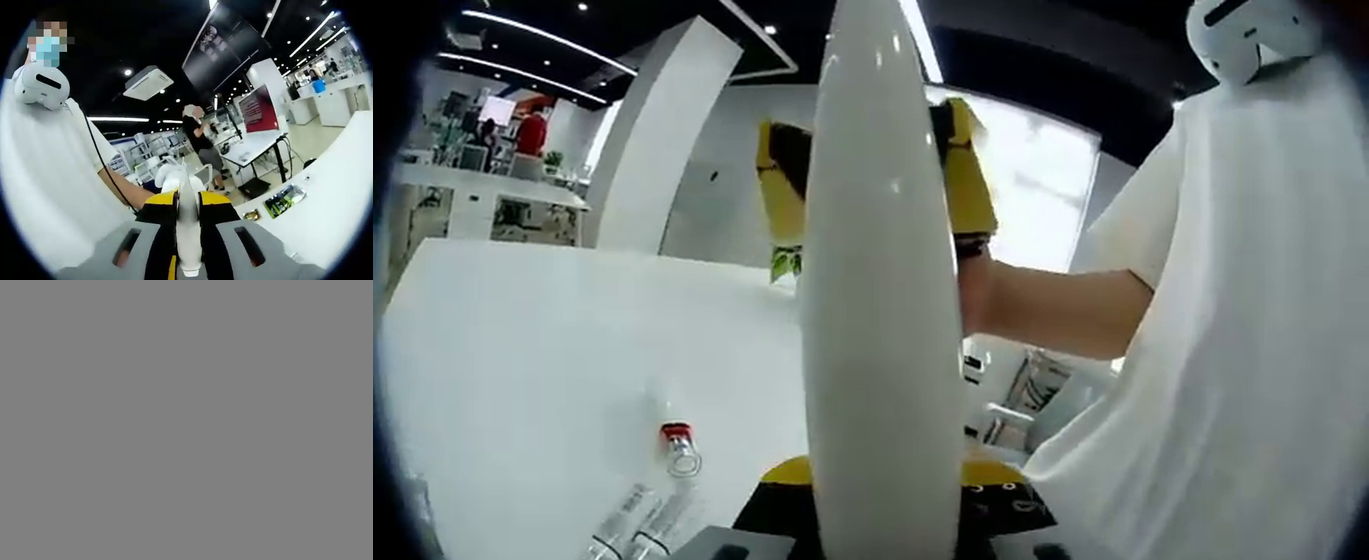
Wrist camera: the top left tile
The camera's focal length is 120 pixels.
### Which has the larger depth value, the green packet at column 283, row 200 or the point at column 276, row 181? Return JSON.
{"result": "point at column 276, row 181"}

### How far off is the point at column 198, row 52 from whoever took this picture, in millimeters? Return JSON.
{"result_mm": 622}

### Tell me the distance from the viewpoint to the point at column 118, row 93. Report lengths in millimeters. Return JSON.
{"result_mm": 2621}

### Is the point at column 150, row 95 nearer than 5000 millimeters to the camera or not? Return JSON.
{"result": true}

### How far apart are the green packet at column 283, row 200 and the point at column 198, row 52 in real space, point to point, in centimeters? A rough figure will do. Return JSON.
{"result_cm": 85}

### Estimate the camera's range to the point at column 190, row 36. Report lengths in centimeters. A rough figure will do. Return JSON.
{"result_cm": 179}

